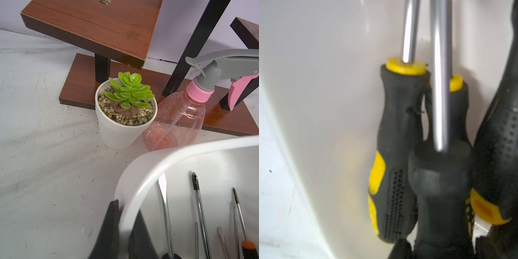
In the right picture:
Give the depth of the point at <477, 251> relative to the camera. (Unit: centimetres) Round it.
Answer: 8 cm.
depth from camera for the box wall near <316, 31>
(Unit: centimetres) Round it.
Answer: 7 cm.
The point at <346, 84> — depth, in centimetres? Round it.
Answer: 8 cm.
